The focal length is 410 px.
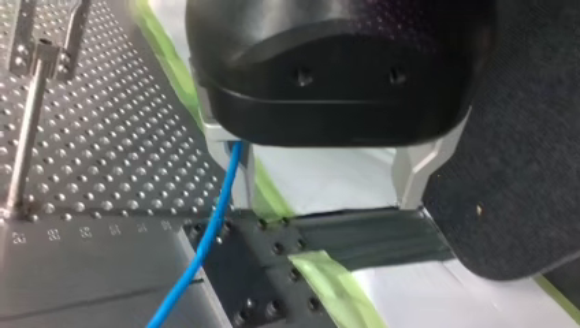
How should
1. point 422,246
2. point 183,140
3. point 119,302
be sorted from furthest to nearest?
1. point 422,246
2. point 183,140
3. point 119,302

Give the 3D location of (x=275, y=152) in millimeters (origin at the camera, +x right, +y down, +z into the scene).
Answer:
(-24, -31, 517)

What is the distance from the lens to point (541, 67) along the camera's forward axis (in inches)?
21.03

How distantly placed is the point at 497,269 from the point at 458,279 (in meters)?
0.065

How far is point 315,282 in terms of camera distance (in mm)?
360

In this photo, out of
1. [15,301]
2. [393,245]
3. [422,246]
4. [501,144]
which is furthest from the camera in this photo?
[501,144]

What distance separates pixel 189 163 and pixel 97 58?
0.613 feet

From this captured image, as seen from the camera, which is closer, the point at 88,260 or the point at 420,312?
the point at 88,260

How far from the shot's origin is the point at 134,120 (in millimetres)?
420

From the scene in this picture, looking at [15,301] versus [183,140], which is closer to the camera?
[15,301]

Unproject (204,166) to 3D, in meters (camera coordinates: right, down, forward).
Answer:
(-0.091, -0.011, 0.418)

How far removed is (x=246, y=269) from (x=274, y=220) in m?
0.082

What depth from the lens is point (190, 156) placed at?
0.420m

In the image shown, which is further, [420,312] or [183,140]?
[183,140]

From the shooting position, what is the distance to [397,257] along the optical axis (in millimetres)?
478

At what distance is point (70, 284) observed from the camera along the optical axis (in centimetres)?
25.5

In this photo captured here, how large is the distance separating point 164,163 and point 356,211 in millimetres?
238

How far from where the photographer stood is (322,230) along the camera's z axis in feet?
1.463

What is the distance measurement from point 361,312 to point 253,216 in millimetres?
130

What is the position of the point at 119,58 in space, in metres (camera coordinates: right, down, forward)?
(-0.212, -0.144, 0.506)

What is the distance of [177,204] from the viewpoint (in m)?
0.358

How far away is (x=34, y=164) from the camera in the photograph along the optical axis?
31.3 cm

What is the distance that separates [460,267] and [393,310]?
0.635 ft
